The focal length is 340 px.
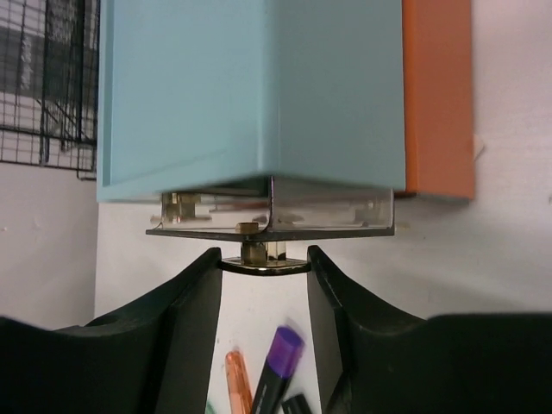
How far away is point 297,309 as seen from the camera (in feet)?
0.92

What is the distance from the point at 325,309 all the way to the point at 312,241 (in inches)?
7.42

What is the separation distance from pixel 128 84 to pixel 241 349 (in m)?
0.27

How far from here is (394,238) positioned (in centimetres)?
21.7

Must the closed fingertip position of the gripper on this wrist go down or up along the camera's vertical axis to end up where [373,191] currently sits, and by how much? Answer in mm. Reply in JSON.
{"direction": "up", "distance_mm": 26}

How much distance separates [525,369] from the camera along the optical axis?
0.03 meters

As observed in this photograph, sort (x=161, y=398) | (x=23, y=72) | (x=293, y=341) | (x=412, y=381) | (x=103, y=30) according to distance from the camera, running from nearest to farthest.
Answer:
(x=412, y=381) → (x=161, y=398) → (x=103, y=30) → (x=293, y=341) → (x=23, y=72)

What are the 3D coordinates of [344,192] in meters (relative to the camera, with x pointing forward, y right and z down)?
(0.126, 0.025, -0.006)

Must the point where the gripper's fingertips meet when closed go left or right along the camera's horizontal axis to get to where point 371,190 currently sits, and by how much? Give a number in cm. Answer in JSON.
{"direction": "right", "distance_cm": 4.0}

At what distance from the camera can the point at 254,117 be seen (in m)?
0.09

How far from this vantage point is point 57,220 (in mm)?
825

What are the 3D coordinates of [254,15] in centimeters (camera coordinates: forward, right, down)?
(8.8, -0.6, -5.0)

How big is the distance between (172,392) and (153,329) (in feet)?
0.06

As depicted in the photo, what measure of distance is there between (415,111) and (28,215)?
0.91m

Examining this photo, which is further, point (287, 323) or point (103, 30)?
point (287, 323)

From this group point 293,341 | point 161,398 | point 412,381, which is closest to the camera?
point 412,381

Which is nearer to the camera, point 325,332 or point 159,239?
point 325,332

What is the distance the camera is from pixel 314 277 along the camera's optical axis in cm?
10.9

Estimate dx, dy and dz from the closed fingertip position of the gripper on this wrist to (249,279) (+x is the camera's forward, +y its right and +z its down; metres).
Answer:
(0.183, -0.022, 0.048)

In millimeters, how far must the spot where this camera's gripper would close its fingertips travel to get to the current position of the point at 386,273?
106

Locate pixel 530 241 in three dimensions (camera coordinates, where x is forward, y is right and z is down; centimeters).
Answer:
(16.2, 12.2, 1.6)

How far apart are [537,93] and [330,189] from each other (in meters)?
0.12

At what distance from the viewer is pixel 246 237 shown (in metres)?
0.12

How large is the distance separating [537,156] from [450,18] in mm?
78

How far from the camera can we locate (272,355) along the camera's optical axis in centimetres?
28.0

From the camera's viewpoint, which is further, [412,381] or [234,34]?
[234,34]

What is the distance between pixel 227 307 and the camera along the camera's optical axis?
1.190 ft
